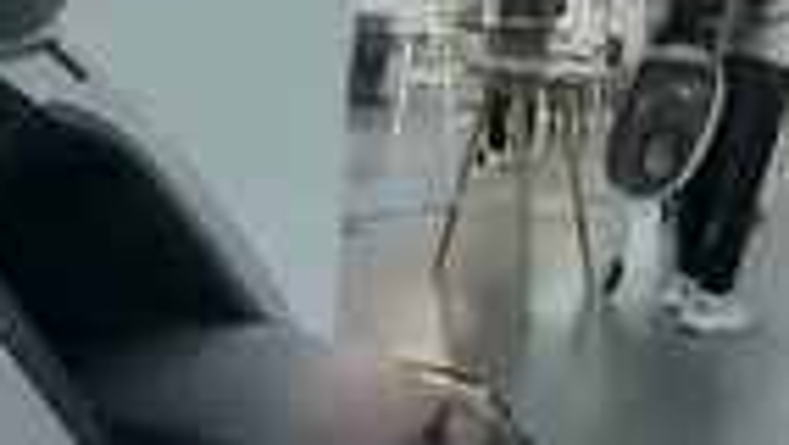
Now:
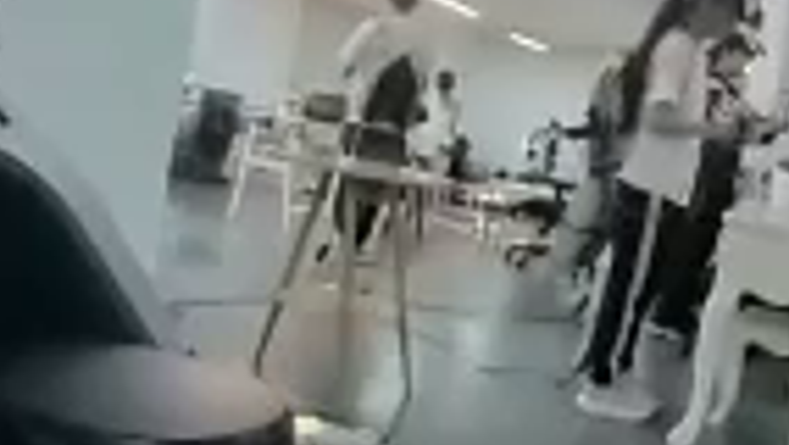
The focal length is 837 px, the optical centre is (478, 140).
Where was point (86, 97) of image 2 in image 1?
out of view
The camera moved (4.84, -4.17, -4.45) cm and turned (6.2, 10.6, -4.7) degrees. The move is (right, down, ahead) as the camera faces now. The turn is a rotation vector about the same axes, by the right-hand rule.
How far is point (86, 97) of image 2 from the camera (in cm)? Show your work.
In image 1: out of view, so can't triangulate
Estimated depth ≈ 80.4 cm
